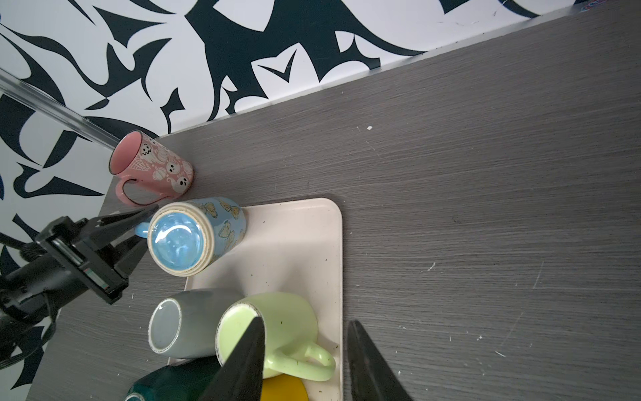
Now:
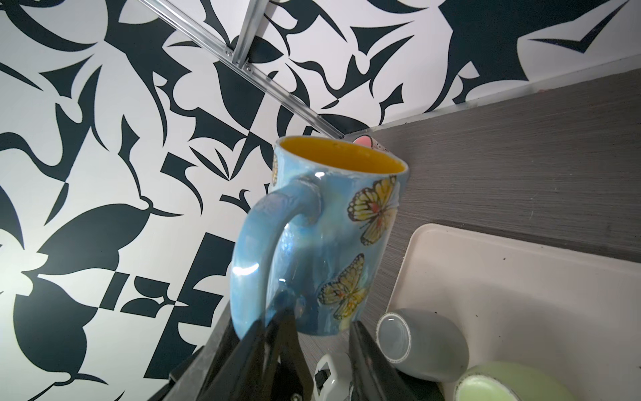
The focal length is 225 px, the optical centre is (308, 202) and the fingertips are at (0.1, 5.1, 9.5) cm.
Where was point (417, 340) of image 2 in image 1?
[189, 312]
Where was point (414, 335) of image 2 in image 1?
[186, 309]
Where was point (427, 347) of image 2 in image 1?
[202, 316]
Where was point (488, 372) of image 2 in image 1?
[243, 301]
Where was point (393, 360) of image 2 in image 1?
[163, 349]
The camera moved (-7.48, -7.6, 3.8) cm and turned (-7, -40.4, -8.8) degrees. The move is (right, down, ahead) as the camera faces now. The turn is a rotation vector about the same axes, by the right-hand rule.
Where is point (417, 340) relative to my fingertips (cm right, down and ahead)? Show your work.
In image 1: (189, 312)
Lens distortion: small
Corrected for the turn = (189, 312) rotated by (7, 40.4, 8.8) degrees = (348, 264)
Shift in y = 264 - 340 = -76 px
Pixels from centre = 264 - 202 = 62 px
Depth = (focal length * move down - pixels from centre * move ahead) / shift = (225 * (-7.6) - 62 * 3.8) / (-76) = (-1710 - 235.6) / (-76) = -1945.6 / (-76) = 25.6 cm
Right of the camera ~ 12.5 cm
Down from the camera ~ 14.6 cm
From the fingertips = (right, down, depth) - fingertips = (12.5, 14.6, 25.6) - (0.1, 5.1, 9.5) = (12.4, 9.5, 16.1) cm
Would the fingertips close on that exact spot? no
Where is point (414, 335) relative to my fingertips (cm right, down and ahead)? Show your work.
In image 1: (186, 309)
Lens distortion: small
Corrected for the turn = (186, 309) rotated by (7, 40.4, 8.8) degrees = (346, 261)
Shift in y = 261 - 335 = -74 px
Pixels from centre = 261 - 202 = 59 px
Depth = (focal length * move down - pixels from centre * move ahead) / shift = (225 * (-7.6) - 59 * 3.8) / (-74) = (-1710 - 224.2) / (-74) = -1934.2 / (-74) = 26.1 cm
Right of the camera ~ 12.4 cm
Down from the camera ~ 14.4 cm
From the fingertips = (right, down, depth) - fingertips = (12.4, 14.4, 26.1) - (0.1, 5.1, 9.5) = (12.3, 9.3, 16.6) cm
Would the fingertips close on that exact spot? no
